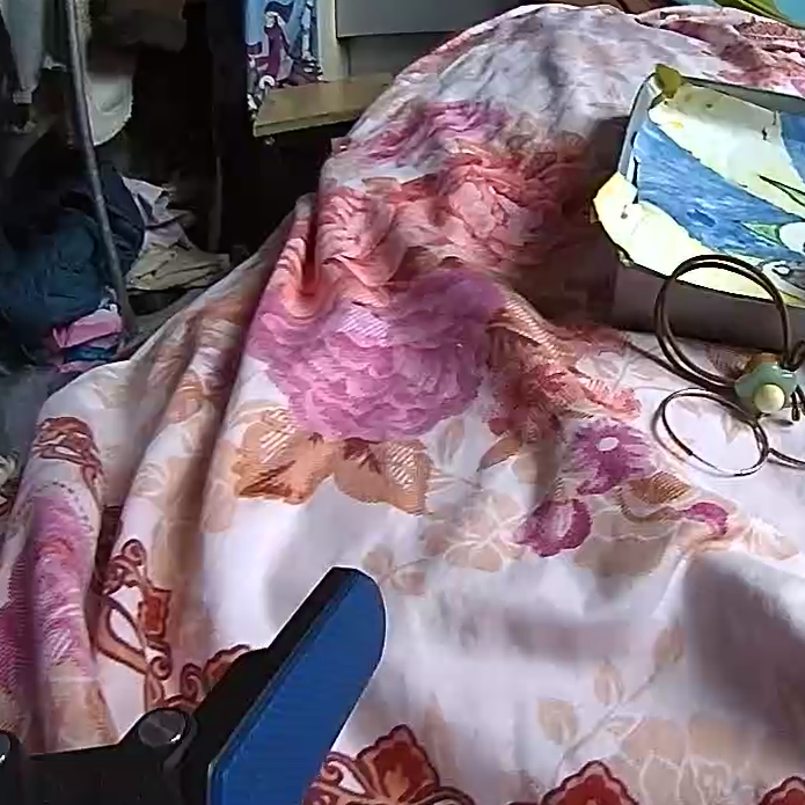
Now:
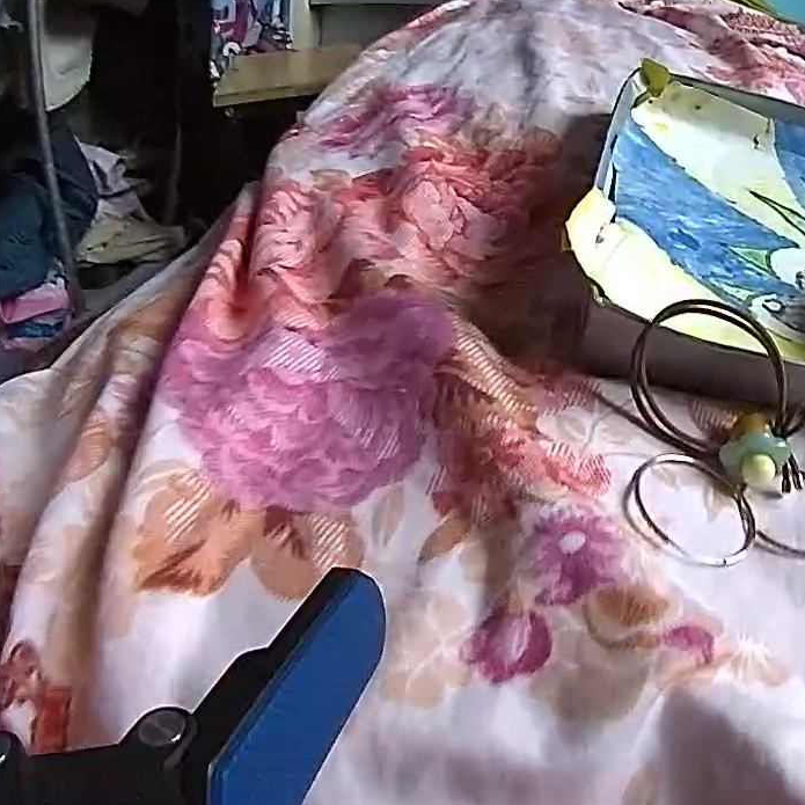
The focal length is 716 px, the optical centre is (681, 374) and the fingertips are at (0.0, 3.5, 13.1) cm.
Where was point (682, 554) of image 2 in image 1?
[704, 466]
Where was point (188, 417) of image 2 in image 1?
[275, 368]
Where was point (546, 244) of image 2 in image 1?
[576, 231]
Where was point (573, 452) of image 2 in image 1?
[608, 386]
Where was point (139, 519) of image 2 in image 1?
[238, 443]
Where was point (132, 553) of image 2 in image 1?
[232, 468]
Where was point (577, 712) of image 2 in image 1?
[612, 572]
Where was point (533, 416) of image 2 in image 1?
[572, 360]
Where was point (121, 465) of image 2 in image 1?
[215, 412]
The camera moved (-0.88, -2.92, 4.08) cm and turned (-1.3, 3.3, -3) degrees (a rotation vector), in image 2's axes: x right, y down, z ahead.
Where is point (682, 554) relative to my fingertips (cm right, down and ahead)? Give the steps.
Same point in image 1: (704, 466)
Lens distortion: small
Corrected for the turn = (704, 466) rotated by (1.3, -3.3, 3) degrees = (658, 450)
Parallax in y = 450 - 554 = -104 px
Pixels from centre = 450 - 374 = 76 px
Depth = (focal length * move down - pixels from centre * move ahead) / parallax = (716 * (-2.92) - 76 * 4.08) / (-104) = (-2090.72 - 310.08) / (-104) = -2400.8 / (-104) = 23.1 cm
Right of the camera = (x - centre x) * depth / focal length = (682 - 681) * 23.1 / 716 = 0.0 cm
Down from the camera = (y - centre y) * depth / focal length = (554 - 374) * 23.1 / 716 = 5.8 cm
From the fingertips = (right, down, depth) - fingertips = (0.0, 5.8, 23.1) - (0.0, 3.5, 13.1) = (0.0, 2.3, 10.0) cm
Would the fingertips close on that exact spot? no
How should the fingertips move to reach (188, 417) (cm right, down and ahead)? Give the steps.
Same point in image 1: (275, 368)
Lens distortion: too large to triangulate
Depth by eye: about 18.8 cm
Right of the camera: about -15.7 cm
Down from the camera: about 1.4 cm
From the fingertips = (right, down, depth) - fingertips = (-15.7, 1.4, 18.8) - (0.0, 3.5, 13.1) = (-15.7, -2.1, 5.7) cm
Would the fingertips close on that exact spot? no
